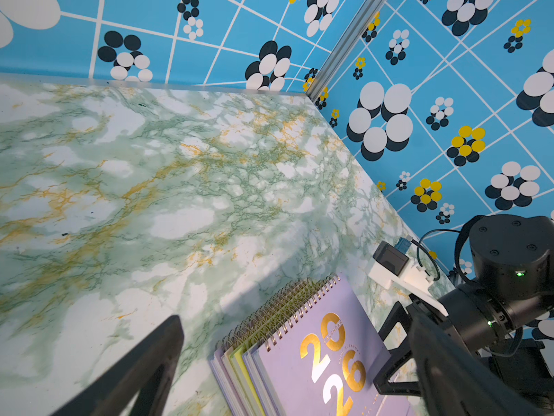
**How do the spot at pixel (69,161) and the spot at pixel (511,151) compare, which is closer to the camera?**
the spot at pixel (69,161)

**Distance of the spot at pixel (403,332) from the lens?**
about 42.5 cm

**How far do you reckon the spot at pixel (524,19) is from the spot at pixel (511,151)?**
about 27.2 cm

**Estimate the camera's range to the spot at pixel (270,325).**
about 27.9 cm

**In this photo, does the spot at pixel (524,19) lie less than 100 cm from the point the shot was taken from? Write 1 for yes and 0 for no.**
1

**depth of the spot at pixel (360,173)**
about 69.3 cm

